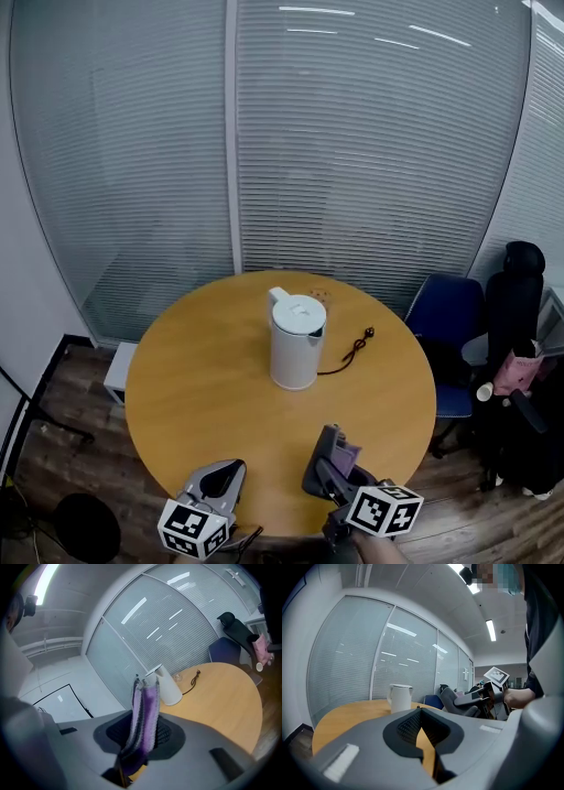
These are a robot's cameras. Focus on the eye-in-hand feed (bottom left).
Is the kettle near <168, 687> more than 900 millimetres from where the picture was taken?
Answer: No.
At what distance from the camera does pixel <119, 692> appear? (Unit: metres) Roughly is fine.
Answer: 1.42 metres.
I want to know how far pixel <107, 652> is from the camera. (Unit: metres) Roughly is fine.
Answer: 1.17 metres.
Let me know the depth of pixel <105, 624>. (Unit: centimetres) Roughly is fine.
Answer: 97 centimetres.
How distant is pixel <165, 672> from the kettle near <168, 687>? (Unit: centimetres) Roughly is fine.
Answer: 9 centimetres.
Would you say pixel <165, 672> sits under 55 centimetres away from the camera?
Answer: Yes.
